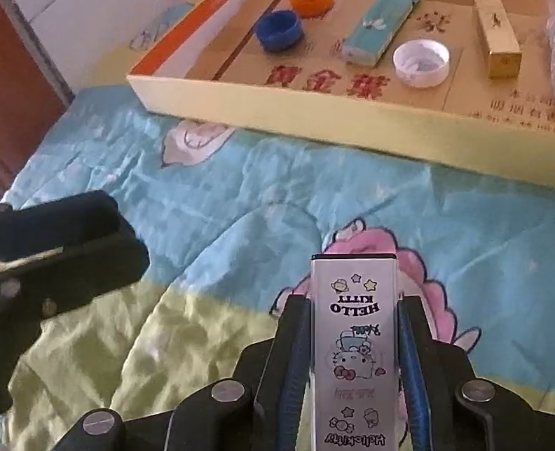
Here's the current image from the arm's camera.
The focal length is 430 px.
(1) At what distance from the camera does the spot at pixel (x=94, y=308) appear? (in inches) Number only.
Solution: 8.0
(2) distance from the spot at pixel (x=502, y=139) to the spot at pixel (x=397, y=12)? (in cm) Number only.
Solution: 13.2
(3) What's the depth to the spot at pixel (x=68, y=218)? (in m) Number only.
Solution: 0.152
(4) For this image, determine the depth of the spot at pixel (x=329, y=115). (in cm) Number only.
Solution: 19.3
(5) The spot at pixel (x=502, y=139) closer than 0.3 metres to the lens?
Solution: Yes
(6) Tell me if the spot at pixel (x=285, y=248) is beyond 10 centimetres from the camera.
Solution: Yes
